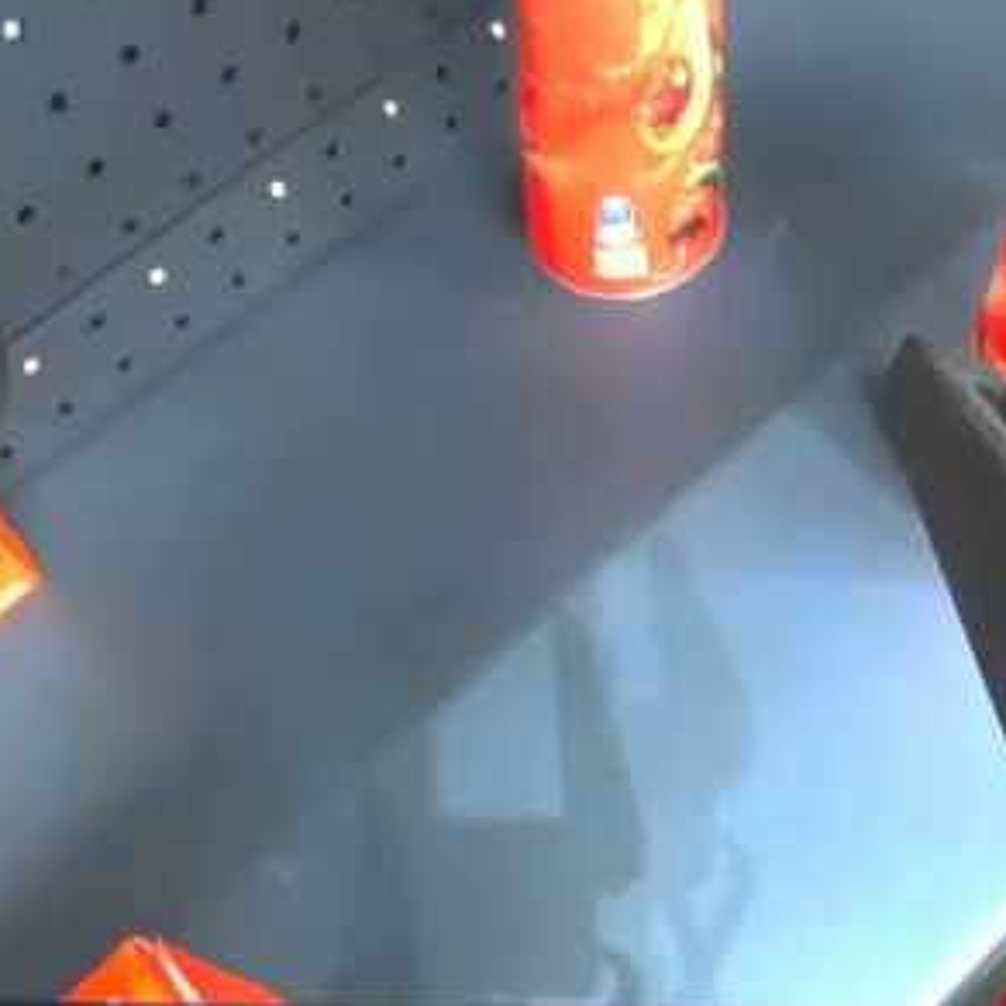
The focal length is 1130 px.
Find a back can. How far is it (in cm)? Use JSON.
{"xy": [611, 36], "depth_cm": 28.1}
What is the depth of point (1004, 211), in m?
0.362
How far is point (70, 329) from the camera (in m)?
0.355
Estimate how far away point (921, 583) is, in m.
0.299
